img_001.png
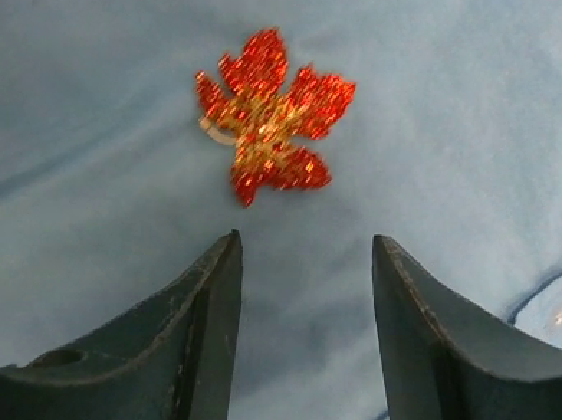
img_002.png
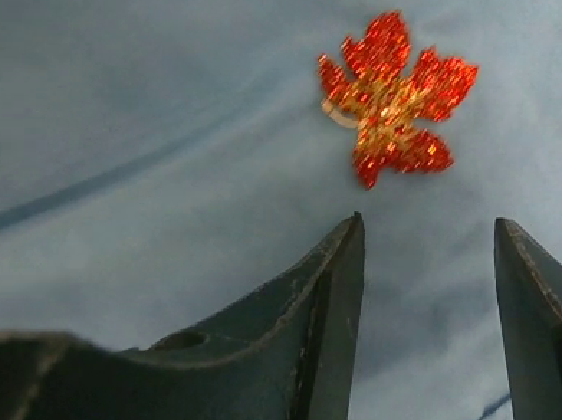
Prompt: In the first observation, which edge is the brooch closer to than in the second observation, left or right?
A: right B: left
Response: B: left

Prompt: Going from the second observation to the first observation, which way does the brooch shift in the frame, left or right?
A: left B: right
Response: A: left

